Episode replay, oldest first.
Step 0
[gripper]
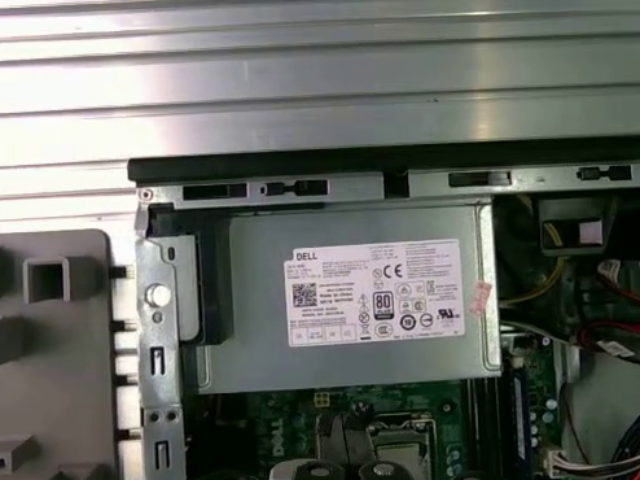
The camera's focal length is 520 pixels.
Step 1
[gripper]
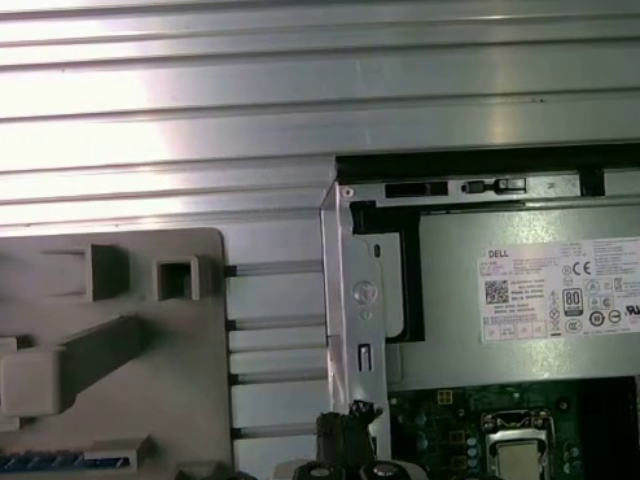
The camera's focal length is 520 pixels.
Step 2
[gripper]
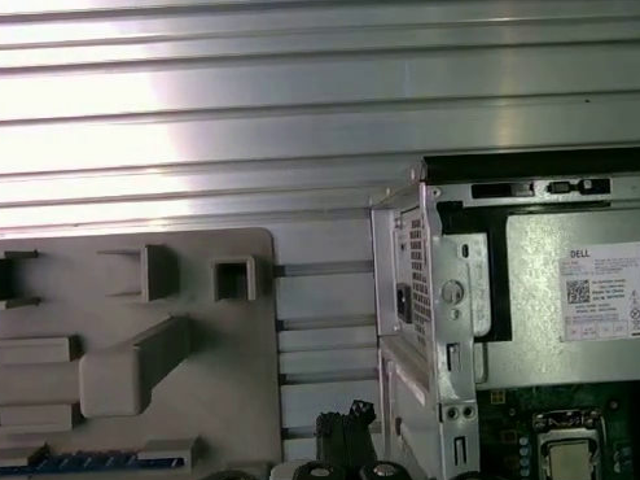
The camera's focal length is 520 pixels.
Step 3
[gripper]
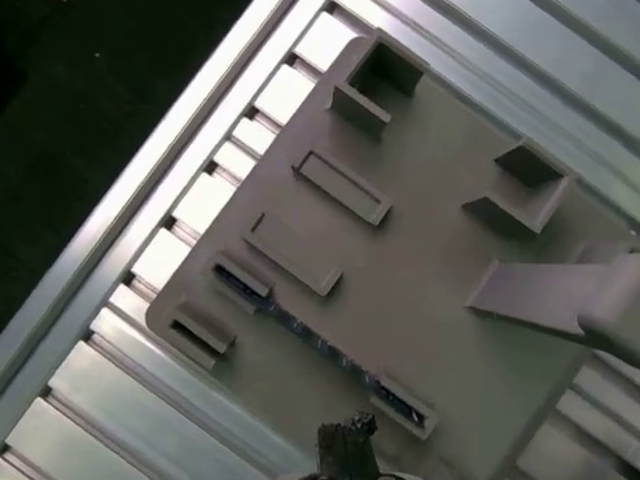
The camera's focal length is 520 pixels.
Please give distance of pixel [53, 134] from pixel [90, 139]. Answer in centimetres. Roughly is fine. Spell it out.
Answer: Eight centimetres
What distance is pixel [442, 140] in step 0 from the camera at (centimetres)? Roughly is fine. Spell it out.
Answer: Thirty-nine centimetres
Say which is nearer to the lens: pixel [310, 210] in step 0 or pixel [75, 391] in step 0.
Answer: Pixel [310, 210] in step 0
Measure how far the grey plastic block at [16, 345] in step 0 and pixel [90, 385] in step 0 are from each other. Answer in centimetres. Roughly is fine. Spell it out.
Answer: Six centimetres
